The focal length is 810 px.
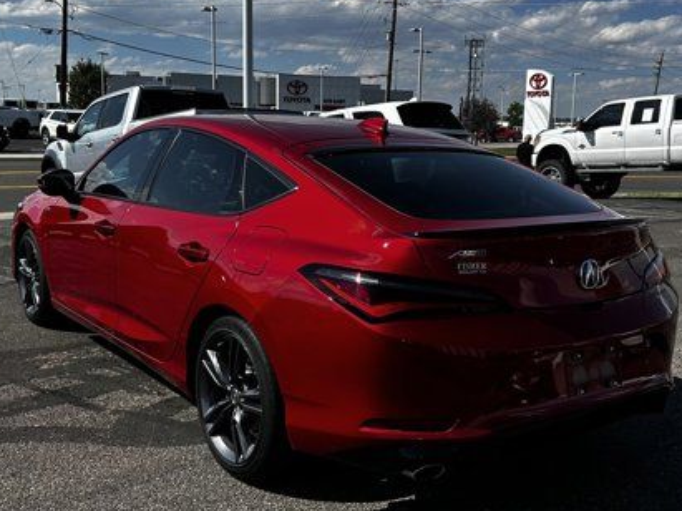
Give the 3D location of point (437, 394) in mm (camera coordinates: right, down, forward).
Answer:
(322, 465, 2733)

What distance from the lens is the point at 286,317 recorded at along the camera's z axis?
297 centimetres

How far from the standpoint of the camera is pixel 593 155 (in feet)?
56.1

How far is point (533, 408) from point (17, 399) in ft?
9.20

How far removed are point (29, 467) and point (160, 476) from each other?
0.59 m

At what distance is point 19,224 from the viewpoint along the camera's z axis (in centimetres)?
579

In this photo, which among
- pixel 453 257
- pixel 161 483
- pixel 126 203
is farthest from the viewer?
pixel 126 203

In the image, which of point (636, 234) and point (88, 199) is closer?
point (636, 234)

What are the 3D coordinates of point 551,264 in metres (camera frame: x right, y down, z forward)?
(0.77, 0.03, 2.97)

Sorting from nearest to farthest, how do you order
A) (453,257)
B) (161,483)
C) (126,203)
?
(453,257) < (161,483) < (126,203)

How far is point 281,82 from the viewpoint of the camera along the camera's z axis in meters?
79.7

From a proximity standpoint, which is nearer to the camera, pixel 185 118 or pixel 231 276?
pixel 231 276

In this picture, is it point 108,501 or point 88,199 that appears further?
point 88,199

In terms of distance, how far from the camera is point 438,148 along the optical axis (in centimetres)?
392

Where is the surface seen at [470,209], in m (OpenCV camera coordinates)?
(0.51, -0.18, 3.19)

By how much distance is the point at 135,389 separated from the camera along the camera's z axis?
175 inches

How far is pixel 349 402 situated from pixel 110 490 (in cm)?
116

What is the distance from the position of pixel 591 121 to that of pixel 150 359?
588 inches

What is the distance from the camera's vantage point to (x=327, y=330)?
2.82 m

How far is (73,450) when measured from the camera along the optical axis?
12.0 feet

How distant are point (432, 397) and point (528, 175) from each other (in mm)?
1584

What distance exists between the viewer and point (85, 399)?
14.1 ft

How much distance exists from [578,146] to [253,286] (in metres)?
15.4
